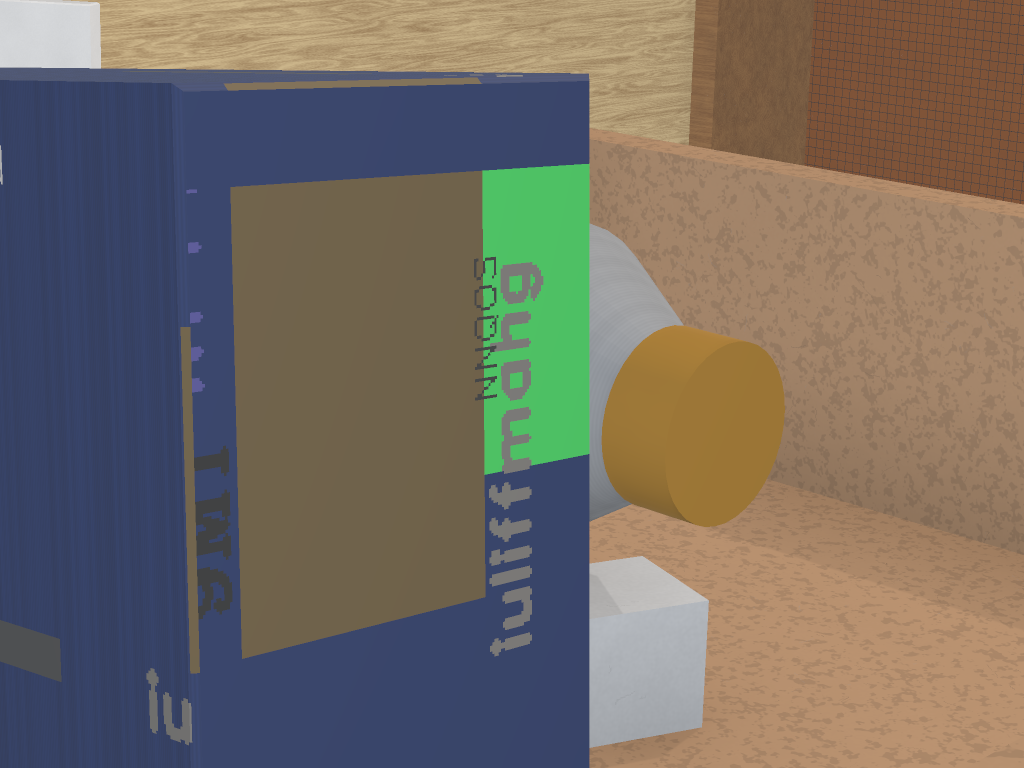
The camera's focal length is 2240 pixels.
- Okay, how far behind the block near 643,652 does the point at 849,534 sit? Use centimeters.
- The gap is 10.8 cm.
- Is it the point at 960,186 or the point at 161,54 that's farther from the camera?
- It's the point at 960,186.
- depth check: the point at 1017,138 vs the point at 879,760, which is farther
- The point at 1017,138 is the farther one.
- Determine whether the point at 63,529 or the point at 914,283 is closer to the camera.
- the point at 63,529
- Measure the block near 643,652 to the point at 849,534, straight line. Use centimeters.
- That's roughly 12.0 cm.
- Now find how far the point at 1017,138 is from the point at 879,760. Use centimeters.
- Close to 356.4 cm.
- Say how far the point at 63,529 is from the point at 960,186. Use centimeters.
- Close to 379.0 cm.
